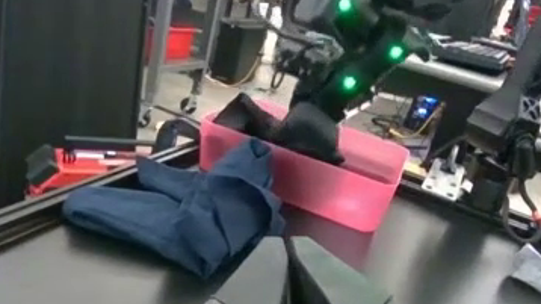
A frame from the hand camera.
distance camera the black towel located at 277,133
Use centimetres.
Roughly 60.9 centimetres.

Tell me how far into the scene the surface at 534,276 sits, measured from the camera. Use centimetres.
Approximately 55.0 centimetres.

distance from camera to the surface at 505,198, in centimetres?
That's 69.7 centimetres.

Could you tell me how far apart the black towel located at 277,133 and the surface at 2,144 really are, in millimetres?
Around 1403 millimetres, point to point.

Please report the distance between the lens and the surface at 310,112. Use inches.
Depth: 23.2 inches.

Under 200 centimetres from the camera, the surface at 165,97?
no

